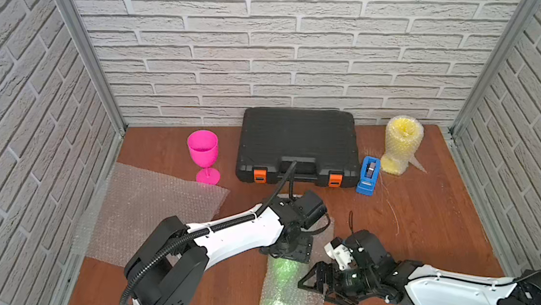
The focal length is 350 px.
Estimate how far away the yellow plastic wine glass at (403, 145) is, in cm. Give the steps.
Physical span ≈ 18.7 cm
Edge pixels: (399, 175), (407, 115)
Span in pixels = √((407 - 399)² + (175 - 115)²) = 61 px
Depth = focal length · physical span / span in pixels = 350 · 18.7 / 61 = 107.3 cm
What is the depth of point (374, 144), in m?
1.186
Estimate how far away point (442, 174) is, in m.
1.110
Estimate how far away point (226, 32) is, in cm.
99.7
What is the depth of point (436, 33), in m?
0.995
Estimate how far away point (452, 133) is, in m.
1.260
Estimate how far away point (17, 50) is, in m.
0.754
